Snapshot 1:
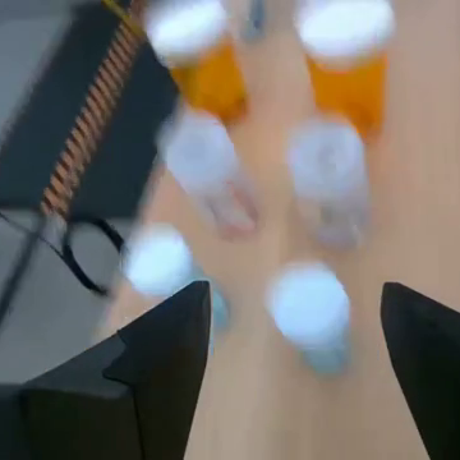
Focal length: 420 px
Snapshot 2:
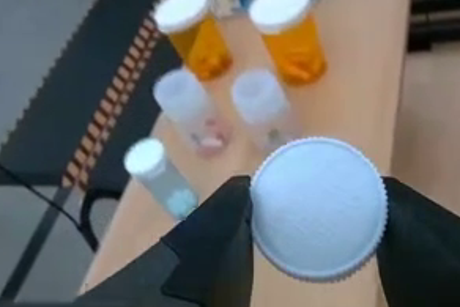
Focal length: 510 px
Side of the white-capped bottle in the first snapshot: right.
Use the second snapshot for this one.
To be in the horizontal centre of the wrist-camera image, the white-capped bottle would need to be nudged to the left.
